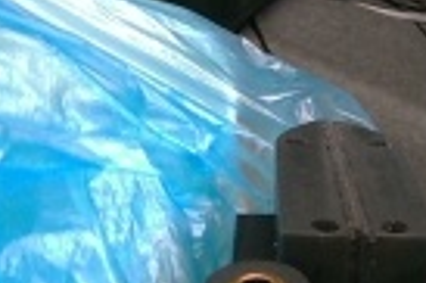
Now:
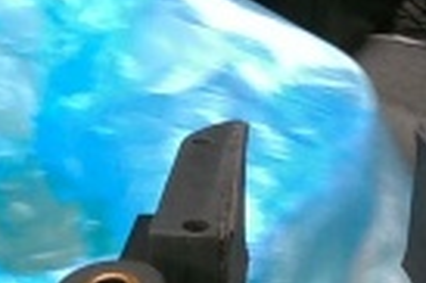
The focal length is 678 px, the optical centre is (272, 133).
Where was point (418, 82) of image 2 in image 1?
[335, 35]
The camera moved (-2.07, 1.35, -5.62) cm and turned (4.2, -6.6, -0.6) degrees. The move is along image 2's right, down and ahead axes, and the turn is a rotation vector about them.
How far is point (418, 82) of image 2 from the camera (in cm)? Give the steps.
Same point in image 1: (335, 35)
Lens distortion: small
Corrected for the turn = (335, 35) rotated by (-4.2, 6.6, 0.6) degrees = (415, 85)
Parallax in x = 415 - 418 = -3 px, too small to triangulate
Depth ≈ 186.5 cm
